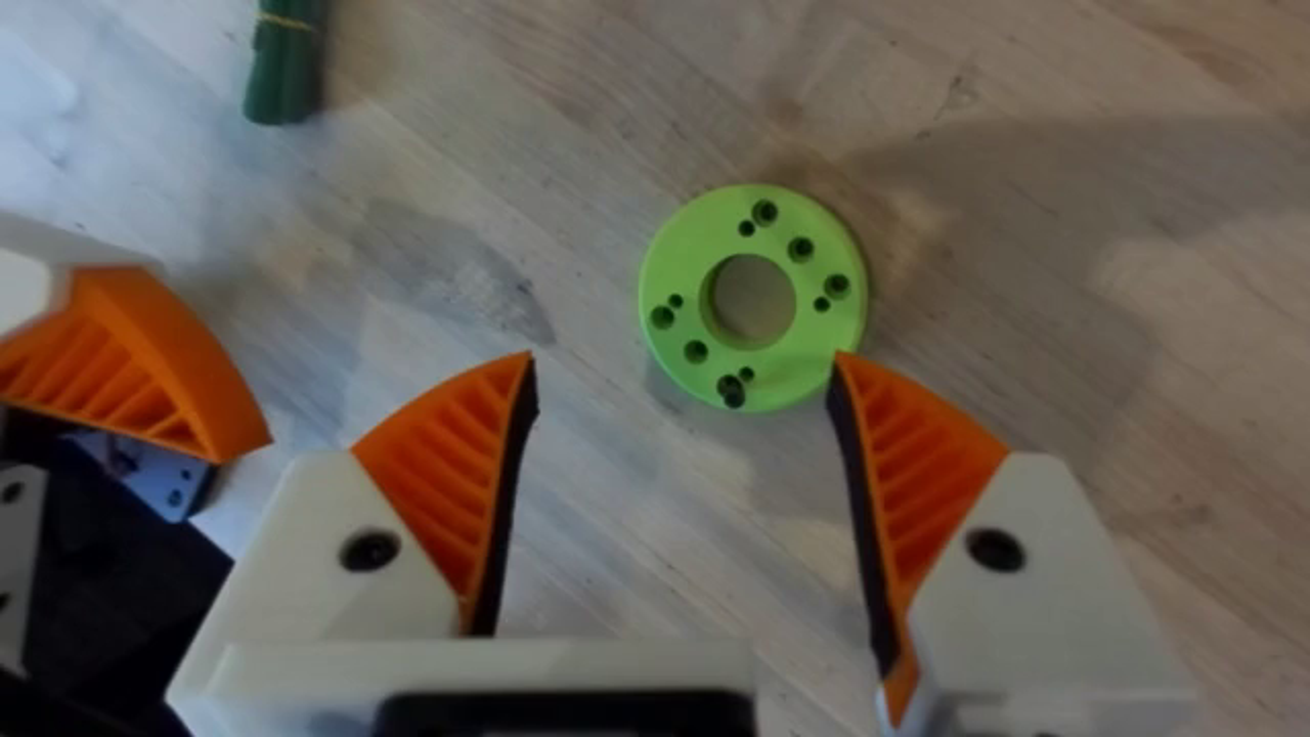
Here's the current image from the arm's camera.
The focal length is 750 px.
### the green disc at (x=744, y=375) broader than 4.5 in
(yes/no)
No

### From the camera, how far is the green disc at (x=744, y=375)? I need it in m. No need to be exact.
Roughly 0.30 m.

